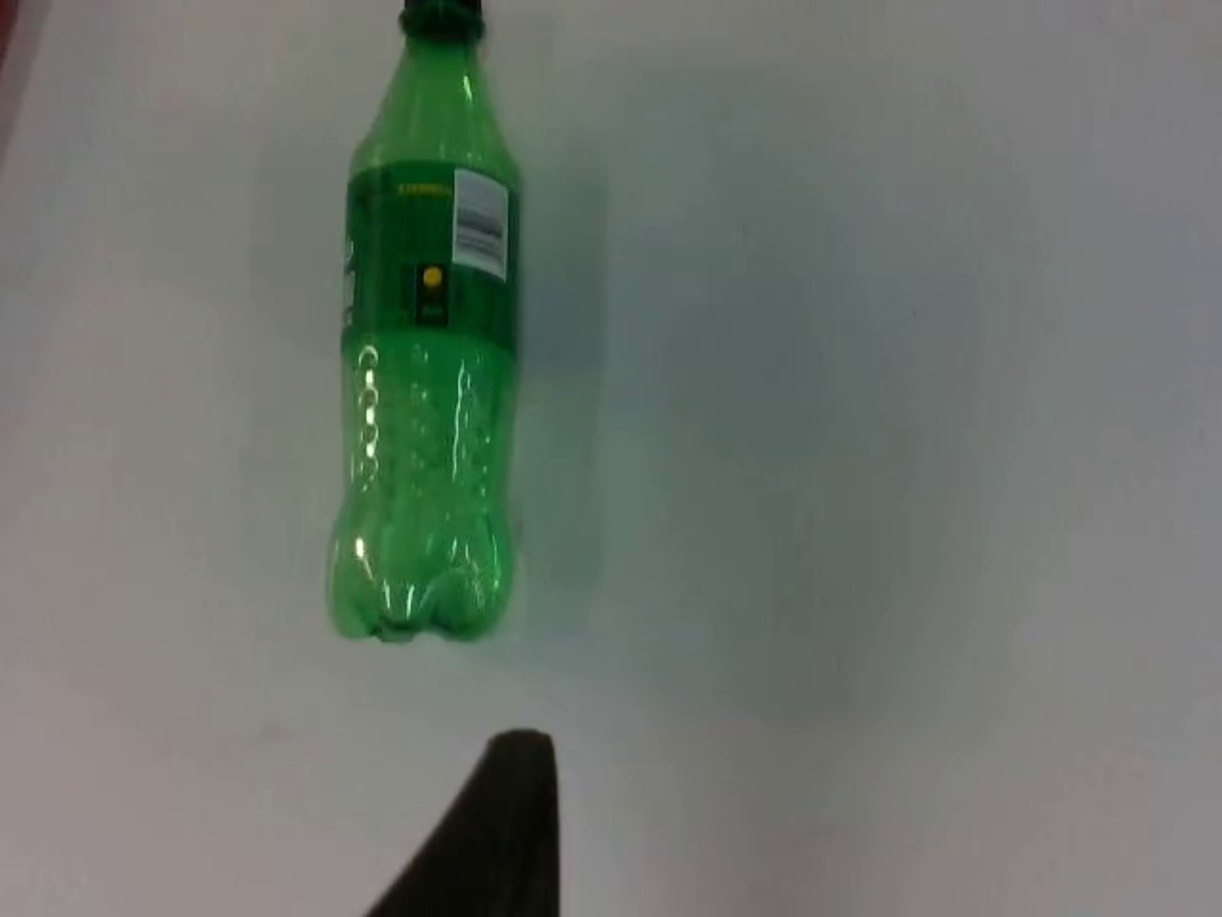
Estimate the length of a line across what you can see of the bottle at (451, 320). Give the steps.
True size ≈ 5.9 cm
Edges: (343, 319), (515, 322)
Apparent size = √((515 − 343)² + (322 − 319)²) = 172 px
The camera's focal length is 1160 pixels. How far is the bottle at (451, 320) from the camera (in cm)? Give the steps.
Depth = focal length × true size / apparent size = 1160 × 5.9 / 172 = 39.8 cm
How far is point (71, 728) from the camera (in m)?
0.42
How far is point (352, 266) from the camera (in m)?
0.41
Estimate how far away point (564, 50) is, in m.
0.48
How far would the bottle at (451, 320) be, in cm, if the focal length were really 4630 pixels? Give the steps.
Depth = focal length × true size / apparent size = 4630 × 5.9 / 172 = 158.8 cm
